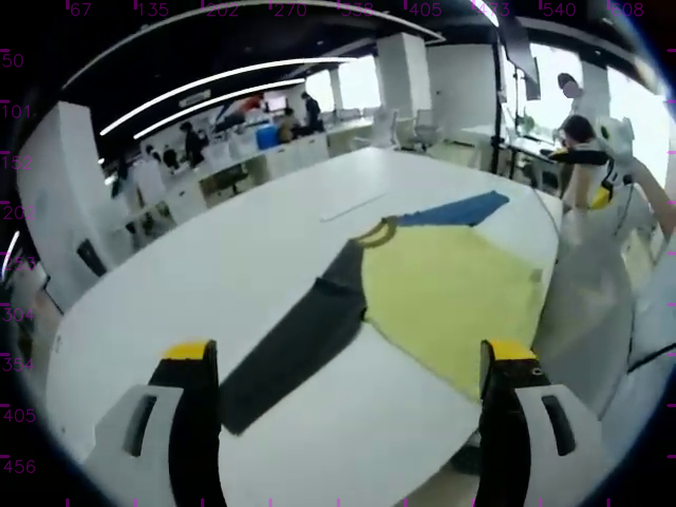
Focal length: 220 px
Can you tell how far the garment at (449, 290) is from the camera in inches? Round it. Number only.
15
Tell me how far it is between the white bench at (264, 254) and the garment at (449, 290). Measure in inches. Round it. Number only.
17
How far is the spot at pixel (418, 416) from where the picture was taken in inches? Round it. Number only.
8
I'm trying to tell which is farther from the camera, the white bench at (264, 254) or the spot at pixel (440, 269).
white bench at (264, 254)
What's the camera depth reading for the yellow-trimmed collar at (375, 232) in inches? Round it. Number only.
22
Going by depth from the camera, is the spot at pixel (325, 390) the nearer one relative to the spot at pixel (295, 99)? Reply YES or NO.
YES
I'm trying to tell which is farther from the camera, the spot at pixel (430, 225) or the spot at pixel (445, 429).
spot at pixel (430, 225)
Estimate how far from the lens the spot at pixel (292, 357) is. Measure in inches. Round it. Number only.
12
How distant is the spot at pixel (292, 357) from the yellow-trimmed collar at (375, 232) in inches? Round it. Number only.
14
